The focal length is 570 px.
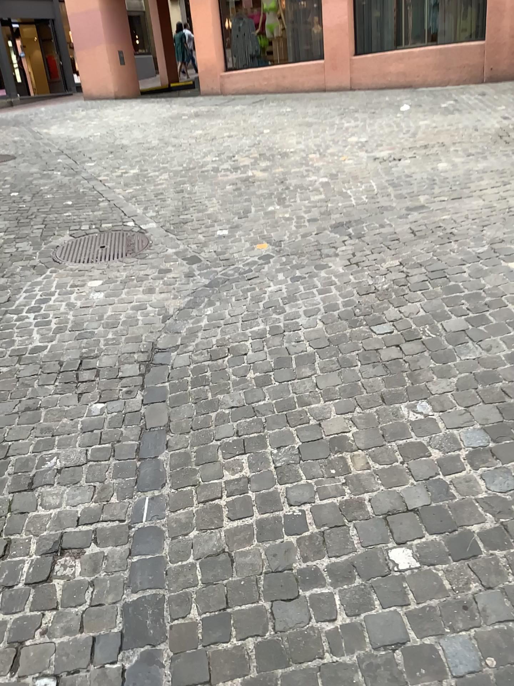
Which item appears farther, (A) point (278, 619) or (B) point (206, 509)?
(B) point (206, 509)

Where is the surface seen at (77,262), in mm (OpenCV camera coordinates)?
(-1288, -527, 4121)

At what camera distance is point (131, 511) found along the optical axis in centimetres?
199

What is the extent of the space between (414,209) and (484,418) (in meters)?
2.58

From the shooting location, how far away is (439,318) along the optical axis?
270 centimetres

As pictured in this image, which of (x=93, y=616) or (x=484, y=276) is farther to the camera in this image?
(x=484, y=276)

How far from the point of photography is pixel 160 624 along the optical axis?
160cm

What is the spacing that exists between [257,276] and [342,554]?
6.97ft

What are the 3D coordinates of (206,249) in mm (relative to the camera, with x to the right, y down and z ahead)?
(-356, -618, 4086)

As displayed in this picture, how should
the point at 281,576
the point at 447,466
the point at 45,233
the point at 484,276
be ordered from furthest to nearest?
the point at 45,233 > the point at 484,276 > the point at 447,466 > the point at 281,576

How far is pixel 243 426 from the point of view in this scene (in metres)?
2.31

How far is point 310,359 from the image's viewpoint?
8.59ft

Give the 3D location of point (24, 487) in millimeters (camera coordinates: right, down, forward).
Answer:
(-866, 568, 2129)

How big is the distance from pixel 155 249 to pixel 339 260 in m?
1.43

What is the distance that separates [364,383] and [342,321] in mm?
529

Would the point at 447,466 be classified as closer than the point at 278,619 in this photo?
No

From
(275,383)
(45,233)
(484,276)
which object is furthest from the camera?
(45,233)

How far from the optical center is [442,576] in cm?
159

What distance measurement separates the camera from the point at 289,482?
2.00 m

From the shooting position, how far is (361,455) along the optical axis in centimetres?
204

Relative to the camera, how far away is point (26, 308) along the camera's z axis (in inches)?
136

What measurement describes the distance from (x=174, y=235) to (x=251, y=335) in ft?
5.84

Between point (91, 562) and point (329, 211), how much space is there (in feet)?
11.1
